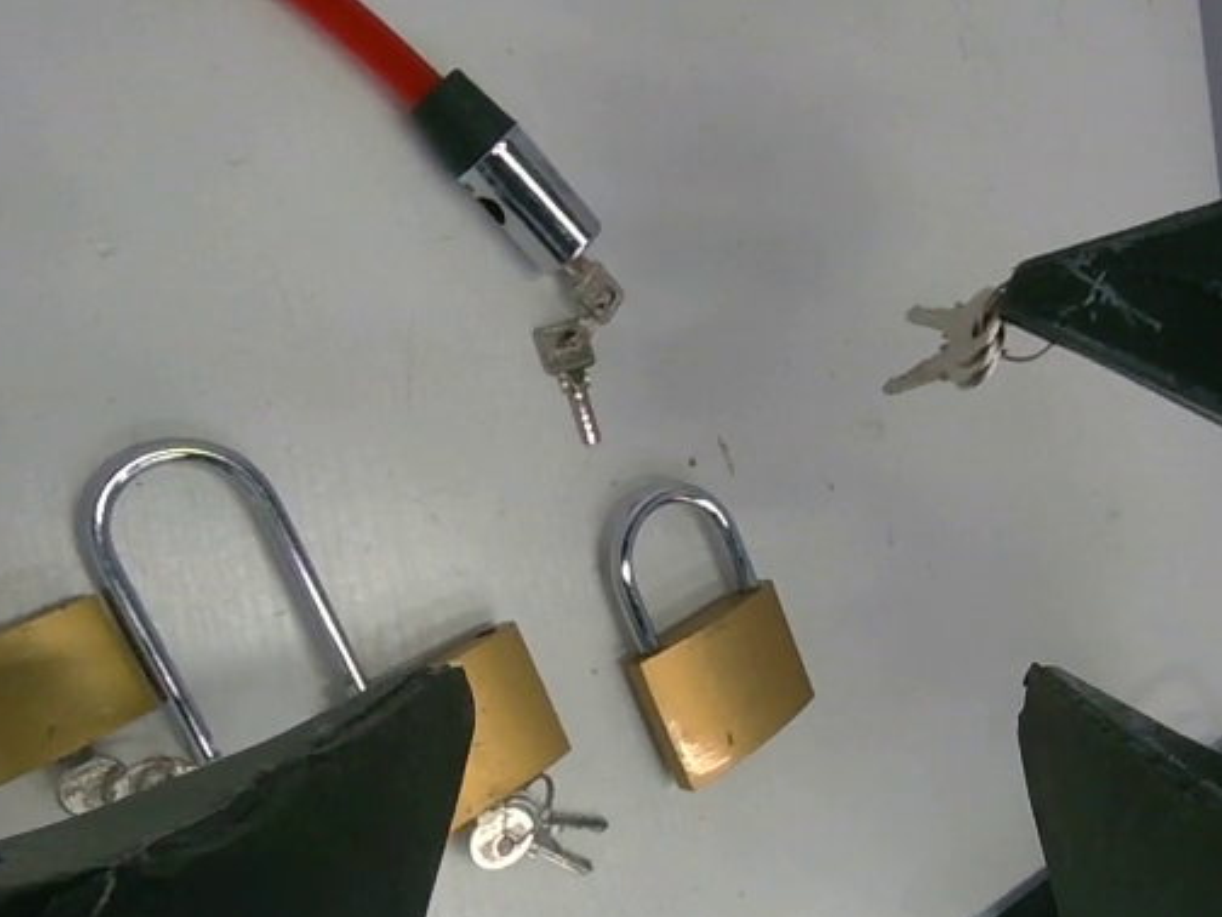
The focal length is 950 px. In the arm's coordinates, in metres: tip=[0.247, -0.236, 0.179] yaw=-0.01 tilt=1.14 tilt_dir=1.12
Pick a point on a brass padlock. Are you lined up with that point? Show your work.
Brass padlock: pixel (520, 736)
Where the gripper would land, going straight down: (360, 671)
Gap right in the image ≈ 0.042 m
Gap up in the image ≈ -0.019 m
Image right, in the arm's axes = (cos(yaw), sin(yaw)) = (cos(-0.01), sin(-0.01)) = (1.000, -0.010)
Image up, in the arm's axes = (-sin(yaw), cos(yaw)) = (0.010, 1.000)
Move = gap right * image right + gap up * image up = 0.042 * (1.000, -0.010) + (-0.019) * (0.010, 1.000) = (0.042, -0.019) m
Target = tip + move = (0.247, -0.236) + (0.042, -0.019) = (0.289, -0.255) m
Length of the move = sqrt(0.042^2 + (-0.019)^2) = 0.046 m
Lined up (within 0.02 m)? 0.046 >= 0.02, so no
